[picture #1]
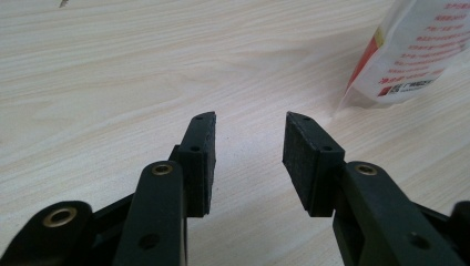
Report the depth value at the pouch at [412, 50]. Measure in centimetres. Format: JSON {"answer_cm": 13.4}
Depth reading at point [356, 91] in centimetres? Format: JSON {"answer_cm": 16.8}
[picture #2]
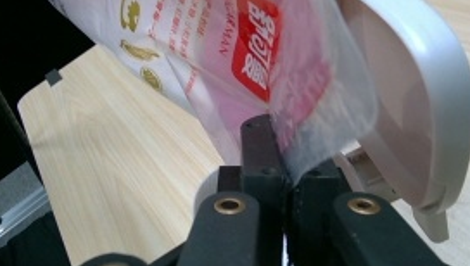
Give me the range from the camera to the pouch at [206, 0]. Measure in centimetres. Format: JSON {"answer_cm": 11.0}
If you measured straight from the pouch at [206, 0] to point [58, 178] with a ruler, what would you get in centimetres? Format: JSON {"answer_cm": 35.8}
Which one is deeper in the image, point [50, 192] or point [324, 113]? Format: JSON {"answer": "point [50, 192]"}
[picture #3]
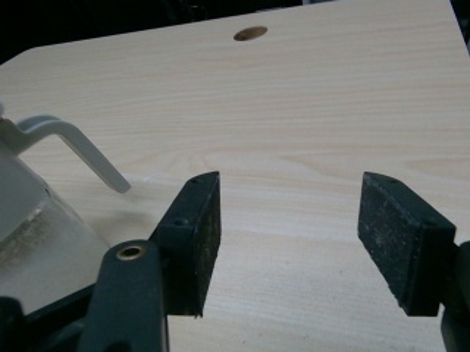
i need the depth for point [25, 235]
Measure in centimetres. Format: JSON {"answer_cm": 16.9}
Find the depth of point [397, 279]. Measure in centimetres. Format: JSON {"answer_cm": 7.6}
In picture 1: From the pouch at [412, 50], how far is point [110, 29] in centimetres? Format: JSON {"answer_cm": 22.9}
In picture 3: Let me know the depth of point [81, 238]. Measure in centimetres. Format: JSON {"answer_cm": 19.6}
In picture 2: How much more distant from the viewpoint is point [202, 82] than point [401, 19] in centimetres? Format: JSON {"answer_cm": 5.1}
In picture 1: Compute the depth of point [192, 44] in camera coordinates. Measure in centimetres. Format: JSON {"answer_cm": 21.1}
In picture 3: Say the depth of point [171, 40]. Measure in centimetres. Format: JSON {"answer_cm": 51.5}
